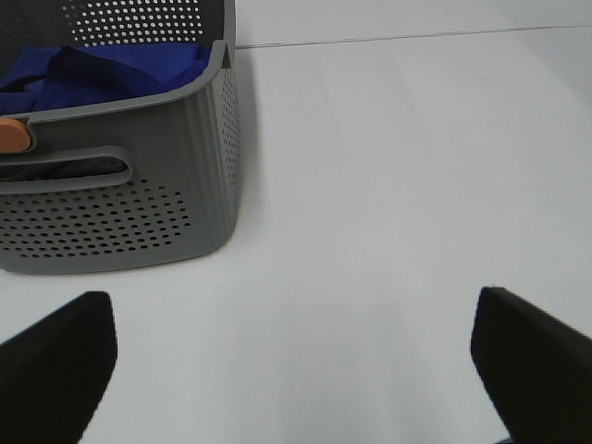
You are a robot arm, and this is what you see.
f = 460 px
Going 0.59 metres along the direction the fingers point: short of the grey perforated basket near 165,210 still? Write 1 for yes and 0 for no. 0
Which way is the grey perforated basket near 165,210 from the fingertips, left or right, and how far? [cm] 10.2 centimetres to the left, approximately.
